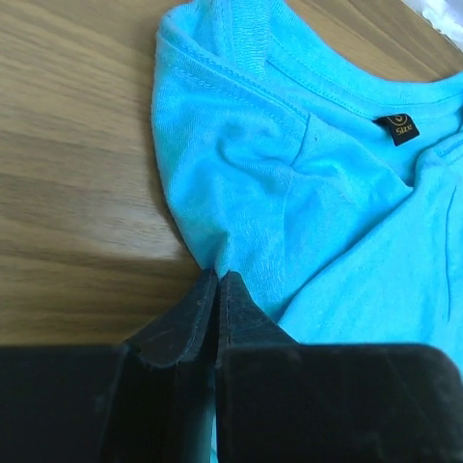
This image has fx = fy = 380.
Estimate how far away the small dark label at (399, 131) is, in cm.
19.0
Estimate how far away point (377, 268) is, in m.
0.194
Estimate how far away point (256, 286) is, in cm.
15.1
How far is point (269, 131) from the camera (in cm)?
14.9
